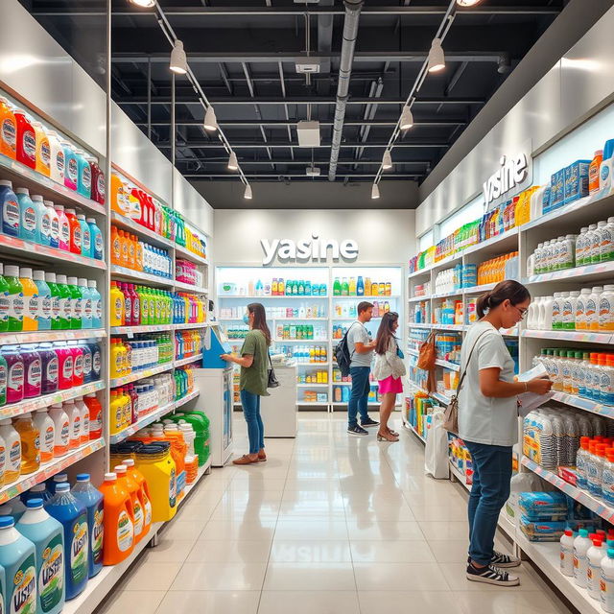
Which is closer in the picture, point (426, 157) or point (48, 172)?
point (48, 172)

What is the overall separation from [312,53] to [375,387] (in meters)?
6.21

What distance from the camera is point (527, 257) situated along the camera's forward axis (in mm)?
3754

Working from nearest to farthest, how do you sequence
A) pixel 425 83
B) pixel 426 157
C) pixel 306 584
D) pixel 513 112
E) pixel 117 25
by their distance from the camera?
pixel 306 584 → pixel 513 112 → pixel 117 25 → pixel 425 83 → pixel 426 157

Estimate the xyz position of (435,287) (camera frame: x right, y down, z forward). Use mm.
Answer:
(1655, -254, 6996)

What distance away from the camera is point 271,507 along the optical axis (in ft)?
15.4

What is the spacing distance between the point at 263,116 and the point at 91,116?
574 cm

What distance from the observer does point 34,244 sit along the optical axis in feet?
8.43

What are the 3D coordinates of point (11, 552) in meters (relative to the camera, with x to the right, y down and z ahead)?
(-1.18, 0.98, 2.16)

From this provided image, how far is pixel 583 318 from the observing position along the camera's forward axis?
296cm

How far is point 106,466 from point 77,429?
44 cm

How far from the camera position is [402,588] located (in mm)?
3252

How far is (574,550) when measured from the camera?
9.60ft

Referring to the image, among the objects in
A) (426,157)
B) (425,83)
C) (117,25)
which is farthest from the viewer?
(426,157)

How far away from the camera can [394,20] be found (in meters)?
6.14

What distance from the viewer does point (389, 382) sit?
294 inches

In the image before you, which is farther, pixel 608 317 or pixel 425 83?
pixel 425 83

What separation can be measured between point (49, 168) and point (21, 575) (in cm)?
191

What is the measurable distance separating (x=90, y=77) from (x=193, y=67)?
4019 millimetres

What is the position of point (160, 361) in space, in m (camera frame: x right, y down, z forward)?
(-1.27, 0.47, 4.68)

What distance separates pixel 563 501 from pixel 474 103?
19.1ft

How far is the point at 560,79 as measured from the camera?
380 centimetres

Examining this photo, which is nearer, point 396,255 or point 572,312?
point 572,312
